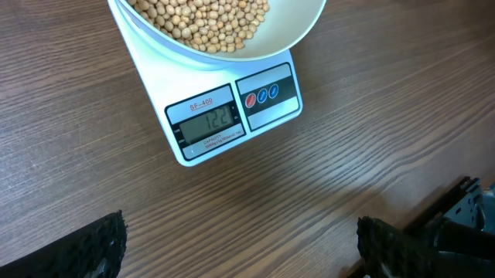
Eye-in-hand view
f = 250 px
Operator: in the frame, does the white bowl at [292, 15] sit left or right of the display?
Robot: Right
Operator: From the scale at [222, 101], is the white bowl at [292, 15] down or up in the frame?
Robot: Up
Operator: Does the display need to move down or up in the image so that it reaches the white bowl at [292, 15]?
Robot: Up
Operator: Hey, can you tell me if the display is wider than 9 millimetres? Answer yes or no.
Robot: Yes
